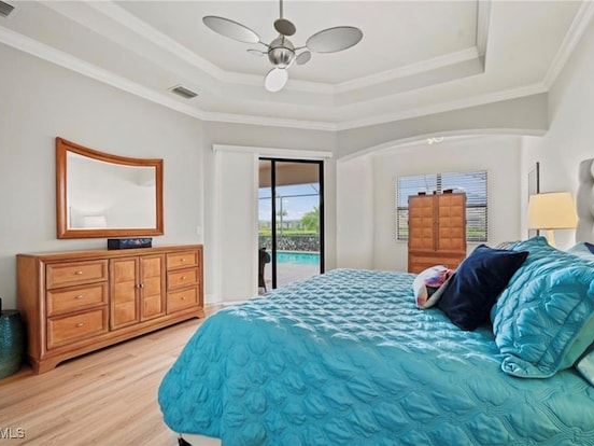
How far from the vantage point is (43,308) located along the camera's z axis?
8.13 feet

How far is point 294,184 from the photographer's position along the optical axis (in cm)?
524

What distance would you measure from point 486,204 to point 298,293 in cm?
511

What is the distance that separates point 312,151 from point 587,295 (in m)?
4.23

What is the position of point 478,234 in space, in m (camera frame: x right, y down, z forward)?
(3.35, 0.21, 5.80)

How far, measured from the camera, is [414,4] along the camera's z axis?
2.69 meters

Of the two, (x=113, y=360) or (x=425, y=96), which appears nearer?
(x=113, y=360)

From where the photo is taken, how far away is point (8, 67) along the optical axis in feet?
8.70

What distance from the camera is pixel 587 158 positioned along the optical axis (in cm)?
228

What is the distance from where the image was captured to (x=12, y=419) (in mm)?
1899

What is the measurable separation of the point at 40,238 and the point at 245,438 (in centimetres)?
274

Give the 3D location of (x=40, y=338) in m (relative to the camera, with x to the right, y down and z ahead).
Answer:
(-2.01, 0.91, 2.46)

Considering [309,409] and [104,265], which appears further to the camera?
[104,265]

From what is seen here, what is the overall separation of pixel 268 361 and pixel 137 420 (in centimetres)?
116

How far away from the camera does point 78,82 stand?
3132mm

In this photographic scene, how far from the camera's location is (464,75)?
3.44m

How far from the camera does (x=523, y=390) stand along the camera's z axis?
3.24 feet

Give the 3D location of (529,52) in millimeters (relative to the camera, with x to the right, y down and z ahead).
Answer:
(2127, -1557, 2867)

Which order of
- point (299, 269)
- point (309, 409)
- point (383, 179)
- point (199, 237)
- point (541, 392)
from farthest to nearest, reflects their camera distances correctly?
1. point (383, 179)
2. point (299, 269)
3. point (199, 237)
4. point (309, 409)
5. point (541, 392)

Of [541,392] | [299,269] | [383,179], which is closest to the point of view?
[541,392]

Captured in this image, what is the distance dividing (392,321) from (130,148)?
137 inches

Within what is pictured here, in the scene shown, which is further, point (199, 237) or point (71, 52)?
point (199, 237)

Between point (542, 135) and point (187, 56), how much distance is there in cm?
406
